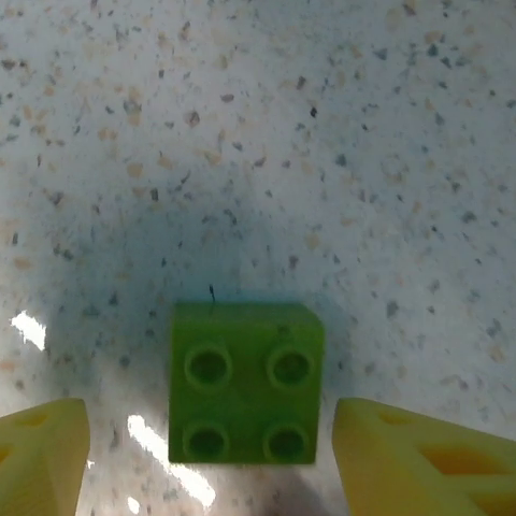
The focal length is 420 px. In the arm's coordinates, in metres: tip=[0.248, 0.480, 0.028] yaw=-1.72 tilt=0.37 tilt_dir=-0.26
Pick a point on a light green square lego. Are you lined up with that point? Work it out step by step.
Light green square lego: at (247, 399)
Going straight down, the gripper lands at: (209, 418)
Error right in the picture ≈ 0.008 m
Error up in the picture ≈ 0.007 m
Picture right, in the arm's axes = (cos(yaw), sin(yaw)) = (cos(-1.72), sin(-1.72)) = (-0.149, -0.989)
Picture up, in the arm's axes = (-sin(yaw), cos(yaw)) = (0.989, -0.149)
Move = error right * picture right + error up * picture up = 0.008 * (-0.149, -0.989) + 0.007 * (0.989, -0.149) = (0.006, -0.009) m
Goal = tip + move = (0.248, 0.480) + (0.006, -0.009) = (0.254, 0.471) m
Distance to move = sqrt(0.006^2 + (-0.009)^2) = 0.011 m
Lined up (within 0.02 m)? 0.011 < 0.02, so yes
